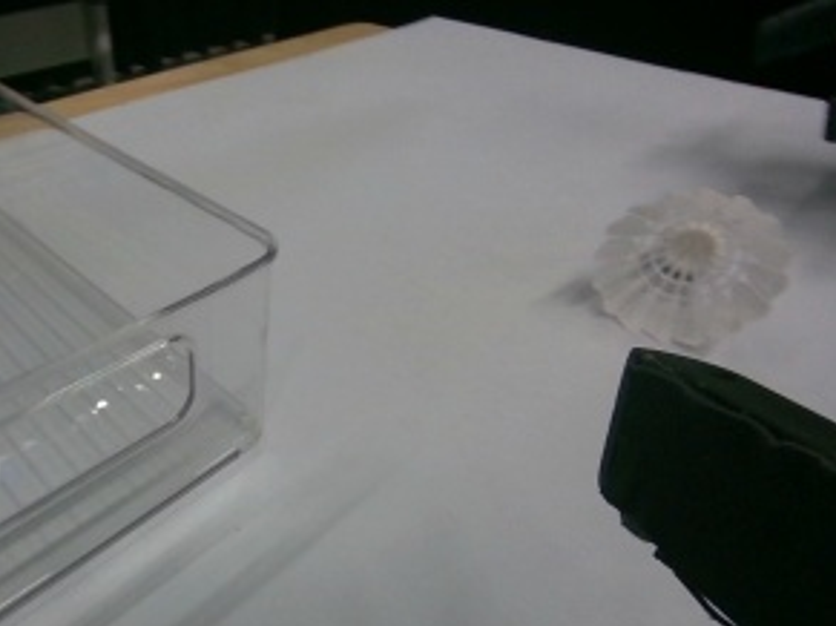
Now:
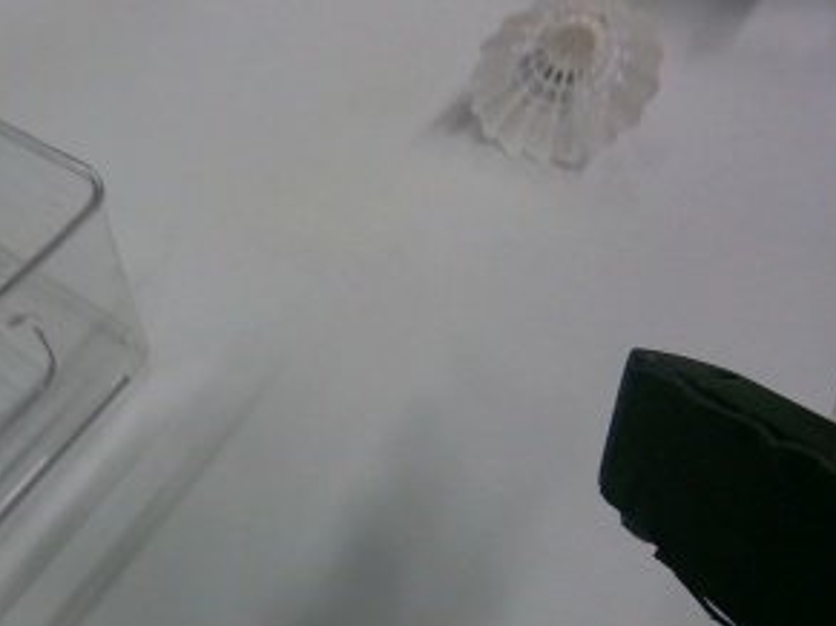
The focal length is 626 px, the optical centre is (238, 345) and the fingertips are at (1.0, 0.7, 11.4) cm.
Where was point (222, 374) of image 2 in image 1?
[331, 467]
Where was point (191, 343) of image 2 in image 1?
[303, 434]
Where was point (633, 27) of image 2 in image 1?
[758, 232]
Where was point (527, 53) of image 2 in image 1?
[647, 248]
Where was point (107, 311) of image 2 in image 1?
[230, 391]
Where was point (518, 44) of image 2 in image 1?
[640, 236]
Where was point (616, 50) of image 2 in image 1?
[738, 253]
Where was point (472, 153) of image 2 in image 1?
[591, 324]
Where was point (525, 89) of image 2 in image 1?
[645, 278]
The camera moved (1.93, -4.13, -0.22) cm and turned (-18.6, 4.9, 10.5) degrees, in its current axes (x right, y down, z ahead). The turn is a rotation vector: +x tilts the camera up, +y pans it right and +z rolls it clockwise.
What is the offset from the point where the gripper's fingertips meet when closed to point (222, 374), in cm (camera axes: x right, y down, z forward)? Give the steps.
Match in image 1: (331, 467)
Lens distortion: small
With the camera's turn undone = (331, 467) rotated by (18.6, -4.9, -10.5) degrees = (278, 249)
Shift in y = 249 − 374 = -125 px
Pixels from centre = 249 − 345 = -96 px
Depth = (focal length × move down − pixels from centre × move ahead) / shift = (626 × (-4.13) − (-96) × (-0.22)) / (-125) = (-2585.38 − 21.12) / (-125) = -2606.5 / (-125) = 20.9 cm
Right of the camera = (x − centre x) × depth / focal length = (222 − 238) × 20.9 / 626 = -0.5 cm
Down from the camera = (y − centre y) × depth / focal length = (374 − 345) × 20.9 / 626 = 1.0 cm
From the fingertips = (right, down, depth) − fingertips = (-0.5, 1.0, 20.9) − (1.0, 0.7, 11.4) = (-1.5, 0.3, 9.5) cm
Between the fingers? no
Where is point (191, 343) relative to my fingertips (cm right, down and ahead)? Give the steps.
Match in image 1: (303, 434)
Lens distortion: small
With the camera's turn undone = (303, 434) rotated by (18.6, -4.9, -10.5) degrees = (246, 221)
Shift in y = 221 − 343 = -122 px
Pixels from centre = 221 − 345 = -124 px
Depth = (focal length × move down − pixels from centre × move ahead) / shift = (626 × (-4.13) − (-124) × (-0.22)) / (-122) = (-2585.38 − 27.28) / (-122) = -2612.66 / (-122) = 21.4 cm
Right of the camera = (x − centre x) × depth / focal length = (191 − 238) × 21.4 / 626 = -1.6 cm
Down from the camera = (y − centre y) × depth / focal length = (343 − 345) × 21.4 / 626 = -0.1 cm
From the fingertips = (right, down, depth) − fingertips = (-1.6, -0.1, 21.4) − (1.0, 0.7, 11.4) = (-2.6, -0.8, 10.0) cm
Between the fingers? no
